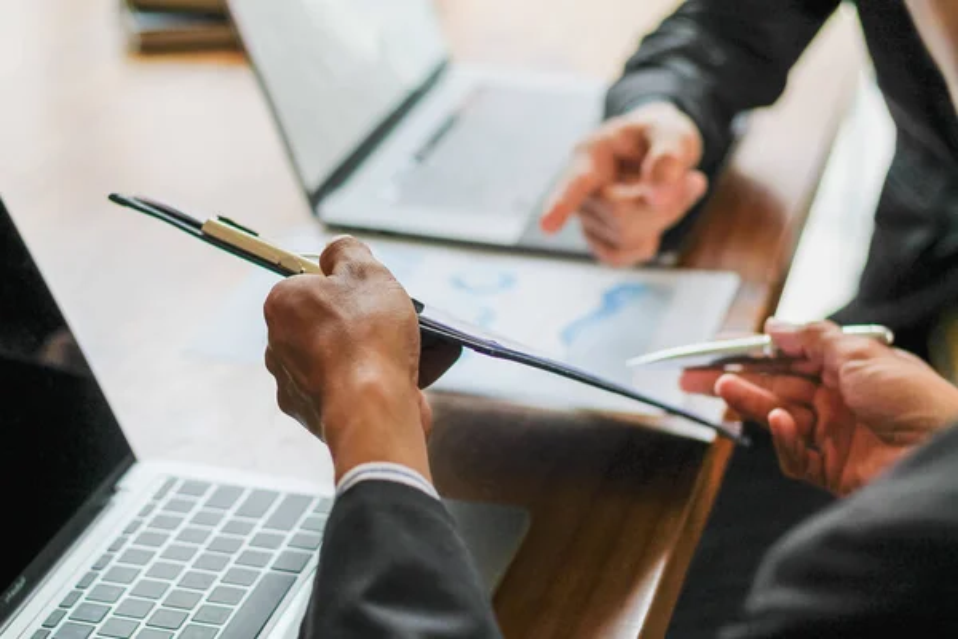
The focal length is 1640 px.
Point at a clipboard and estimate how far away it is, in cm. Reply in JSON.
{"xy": [425, 313], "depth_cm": 75.6}
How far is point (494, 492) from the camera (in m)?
0.838
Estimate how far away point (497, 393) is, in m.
0.912
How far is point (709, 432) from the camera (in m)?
0.866
